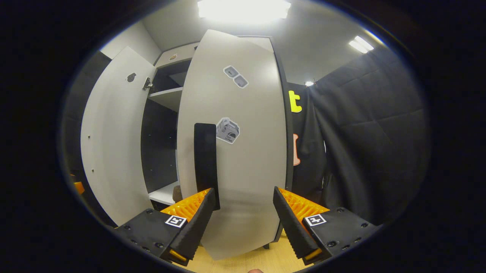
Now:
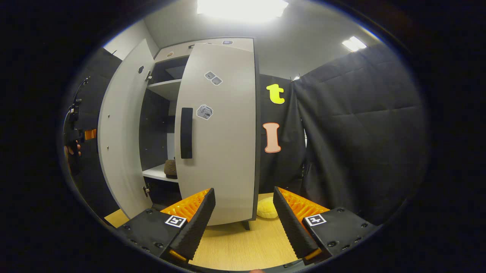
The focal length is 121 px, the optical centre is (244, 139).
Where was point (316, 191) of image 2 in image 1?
[336, 202]
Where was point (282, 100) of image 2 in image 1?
[299, 108]
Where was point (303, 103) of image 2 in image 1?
[321, 110]
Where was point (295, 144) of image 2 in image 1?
[314, 155]
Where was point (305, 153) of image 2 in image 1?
[325, 164]
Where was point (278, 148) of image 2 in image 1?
[298, 161]
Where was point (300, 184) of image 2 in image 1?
[320, 195]
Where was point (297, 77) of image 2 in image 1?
[312, 82]
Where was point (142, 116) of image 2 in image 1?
[144, 131]
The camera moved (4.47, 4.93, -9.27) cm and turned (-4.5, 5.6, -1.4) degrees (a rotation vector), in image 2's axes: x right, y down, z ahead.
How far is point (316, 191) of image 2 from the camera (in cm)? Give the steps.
In image 1: (336, 202)
Lens distortion: too large to triangulate
Depth by eye ~ 92.9 cm
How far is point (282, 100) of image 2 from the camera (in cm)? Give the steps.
In image 1: (299, 108)
Lens distortion: too large to triangulate
Depth by eye ~ 134.1 cm
